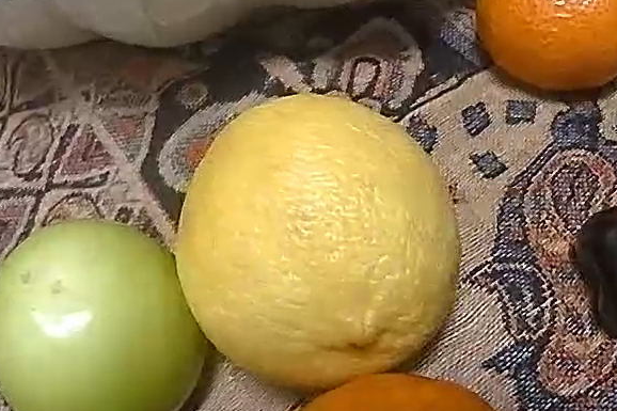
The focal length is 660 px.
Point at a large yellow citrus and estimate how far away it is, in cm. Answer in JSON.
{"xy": [317, 224], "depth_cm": 10.6}
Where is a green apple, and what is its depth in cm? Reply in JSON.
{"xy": [92, 341], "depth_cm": 11.2}
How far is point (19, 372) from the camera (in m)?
0.110
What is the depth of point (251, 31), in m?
0.192
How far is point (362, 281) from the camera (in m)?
0.107
